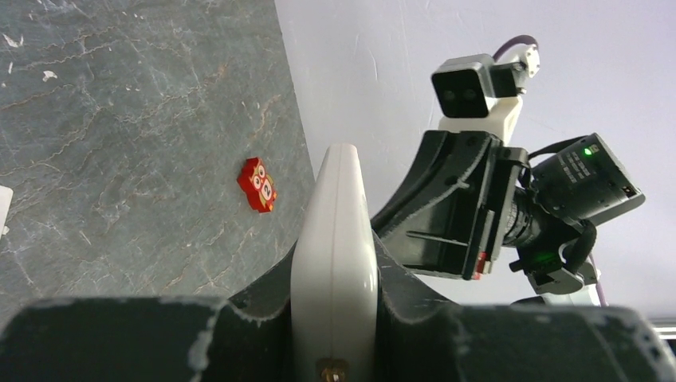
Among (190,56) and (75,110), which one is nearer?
(75,110)

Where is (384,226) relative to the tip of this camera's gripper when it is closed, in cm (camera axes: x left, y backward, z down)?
(-2.8, -6.6, 0.3)

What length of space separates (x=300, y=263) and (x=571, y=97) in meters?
0.765

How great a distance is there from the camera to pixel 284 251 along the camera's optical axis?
552 millimetres

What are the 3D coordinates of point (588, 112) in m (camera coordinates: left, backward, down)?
(-0.477, -0.661, -0.153)

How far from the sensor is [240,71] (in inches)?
19.57

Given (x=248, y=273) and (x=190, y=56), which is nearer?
(x=190, y=56)

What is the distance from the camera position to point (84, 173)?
0.249m

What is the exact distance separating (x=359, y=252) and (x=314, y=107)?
28.33 inches

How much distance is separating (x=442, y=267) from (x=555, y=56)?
2.026 feet

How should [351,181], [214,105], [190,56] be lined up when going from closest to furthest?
[351,181], [190,56], [214,105]

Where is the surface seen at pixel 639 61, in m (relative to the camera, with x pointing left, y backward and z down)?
(-0.542, -0.622, -0.237)

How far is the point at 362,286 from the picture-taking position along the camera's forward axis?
7.3cm

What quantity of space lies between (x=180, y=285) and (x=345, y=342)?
0.990ft

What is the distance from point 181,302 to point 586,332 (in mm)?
40

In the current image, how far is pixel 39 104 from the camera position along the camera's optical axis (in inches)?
8.88

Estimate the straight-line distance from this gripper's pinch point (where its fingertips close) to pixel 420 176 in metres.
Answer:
0.110

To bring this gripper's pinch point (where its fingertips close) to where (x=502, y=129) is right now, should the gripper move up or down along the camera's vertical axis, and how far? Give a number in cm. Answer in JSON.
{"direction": "up", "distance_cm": 6.4}

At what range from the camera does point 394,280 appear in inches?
3.55

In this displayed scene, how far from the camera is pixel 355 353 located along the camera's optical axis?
0.073m

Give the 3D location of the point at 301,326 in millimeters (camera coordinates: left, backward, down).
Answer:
(9, -72, 29)

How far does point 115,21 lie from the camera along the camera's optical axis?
296mm

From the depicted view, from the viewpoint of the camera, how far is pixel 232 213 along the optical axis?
42.7 centimetres

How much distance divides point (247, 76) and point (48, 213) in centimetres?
35.4

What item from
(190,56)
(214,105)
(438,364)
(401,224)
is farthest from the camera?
(214,105)

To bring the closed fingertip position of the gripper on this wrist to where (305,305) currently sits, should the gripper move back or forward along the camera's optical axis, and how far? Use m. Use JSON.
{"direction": "back", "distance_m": 0.077}

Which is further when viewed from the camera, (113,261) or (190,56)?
(190,56)
